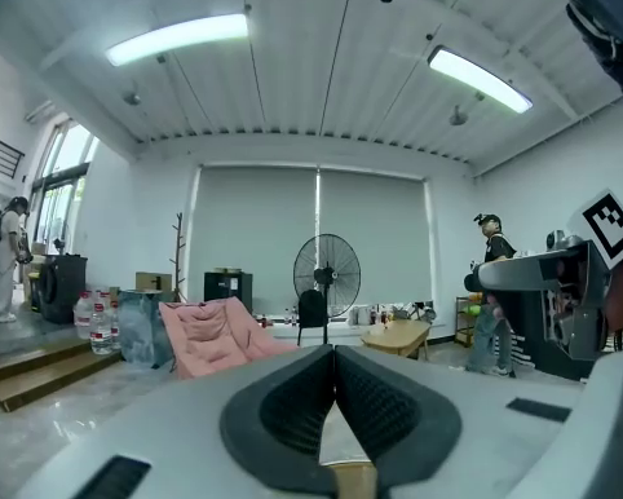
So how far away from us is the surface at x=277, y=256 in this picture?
2.64 metres

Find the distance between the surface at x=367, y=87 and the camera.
1.64 metres

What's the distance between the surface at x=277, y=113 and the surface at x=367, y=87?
1.11 metres

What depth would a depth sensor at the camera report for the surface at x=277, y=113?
2.12 metres

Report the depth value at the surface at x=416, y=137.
2.32 metres

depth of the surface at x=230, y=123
2.28 metres

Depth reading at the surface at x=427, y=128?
2.10 metres

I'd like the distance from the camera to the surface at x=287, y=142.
2.56 metres

